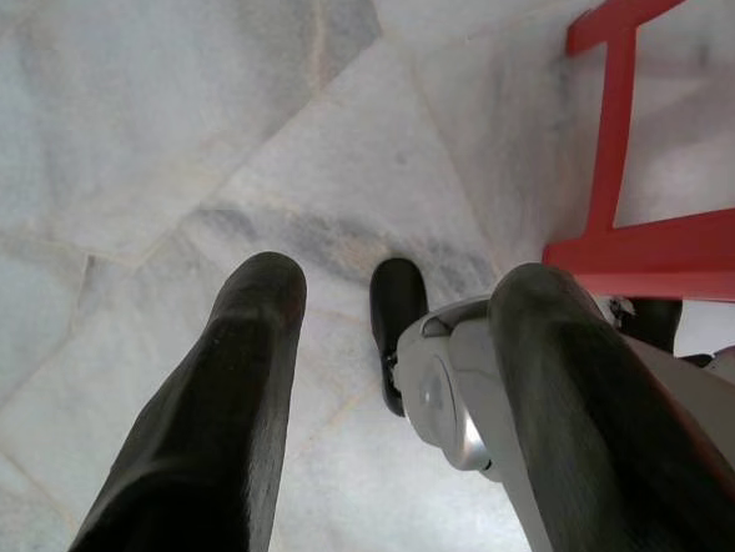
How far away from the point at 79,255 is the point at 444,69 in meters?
0.525

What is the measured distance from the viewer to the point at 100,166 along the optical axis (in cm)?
64.4

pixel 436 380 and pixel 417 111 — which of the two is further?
pixel 417 111

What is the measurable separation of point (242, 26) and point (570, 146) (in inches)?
17.22

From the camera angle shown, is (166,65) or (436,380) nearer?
(436,380)

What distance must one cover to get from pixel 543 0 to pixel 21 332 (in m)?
0.792

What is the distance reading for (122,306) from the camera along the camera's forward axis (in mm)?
657

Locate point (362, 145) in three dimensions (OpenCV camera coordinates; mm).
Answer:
(-7, -165, 637)

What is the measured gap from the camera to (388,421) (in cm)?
66.4

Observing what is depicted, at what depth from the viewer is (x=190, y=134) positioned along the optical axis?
63.9 centimetres

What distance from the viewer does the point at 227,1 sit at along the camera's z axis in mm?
623

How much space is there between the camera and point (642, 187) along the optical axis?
2.074ft

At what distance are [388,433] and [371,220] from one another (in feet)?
0.913

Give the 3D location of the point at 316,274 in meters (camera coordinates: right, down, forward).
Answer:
(-0.066, -0.003, 0.653)

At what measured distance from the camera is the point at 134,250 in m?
0.652

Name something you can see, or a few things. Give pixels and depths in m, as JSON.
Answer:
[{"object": "red stool leg", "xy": [614, 133], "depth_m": 0.516}]

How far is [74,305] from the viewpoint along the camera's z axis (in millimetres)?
658
